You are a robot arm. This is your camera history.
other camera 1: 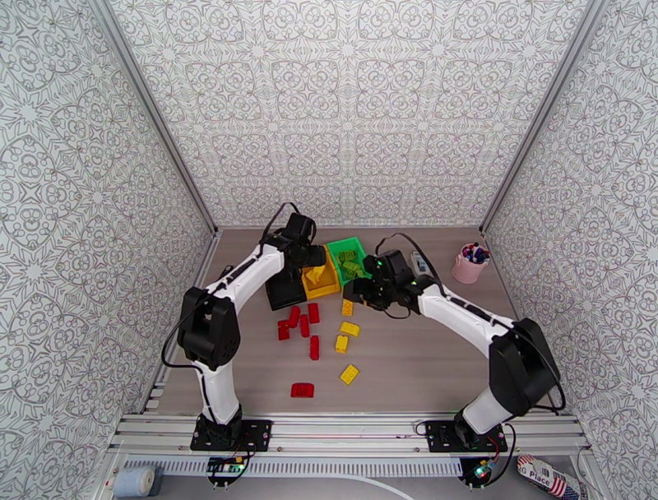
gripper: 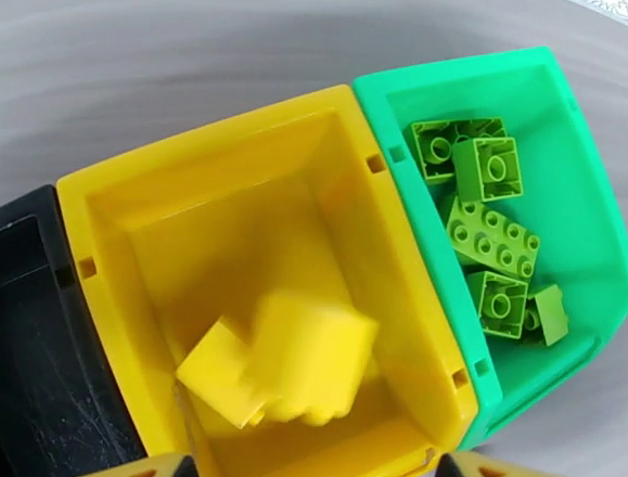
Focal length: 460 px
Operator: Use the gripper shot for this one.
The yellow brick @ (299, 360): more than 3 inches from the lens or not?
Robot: Yep.
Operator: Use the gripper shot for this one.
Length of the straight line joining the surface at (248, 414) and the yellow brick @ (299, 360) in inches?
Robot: Around 1.3 inches, point to point.
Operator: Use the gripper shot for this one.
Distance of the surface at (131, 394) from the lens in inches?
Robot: Looks like 5.4 inches.
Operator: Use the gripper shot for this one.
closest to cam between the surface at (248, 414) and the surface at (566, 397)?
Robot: It looks like the surface at (248, 414) is nearer.
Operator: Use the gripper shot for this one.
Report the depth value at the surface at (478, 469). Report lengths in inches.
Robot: Around 3.0 inches.
